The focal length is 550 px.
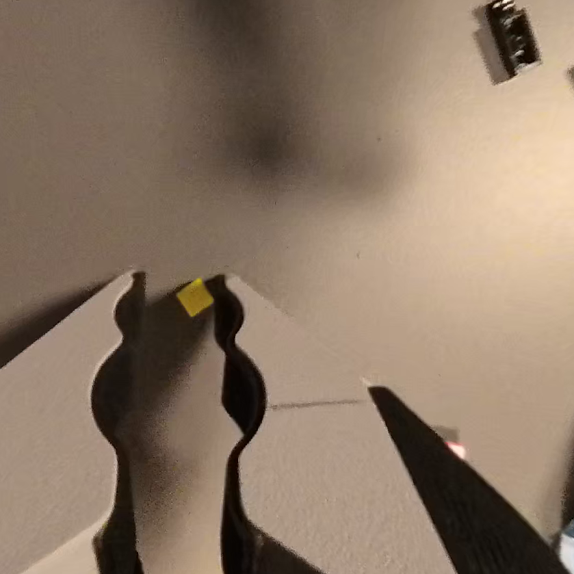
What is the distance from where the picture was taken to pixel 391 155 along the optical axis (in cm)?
16.8

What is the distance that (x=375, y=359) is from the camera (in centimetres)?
16.6

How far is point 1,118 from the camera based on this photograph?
5.65 inches

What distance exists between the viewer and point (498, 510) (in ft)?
0.257

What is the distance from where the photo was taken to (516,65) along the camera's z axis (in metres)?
0.173

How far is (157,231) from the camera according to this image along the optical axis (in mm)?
152
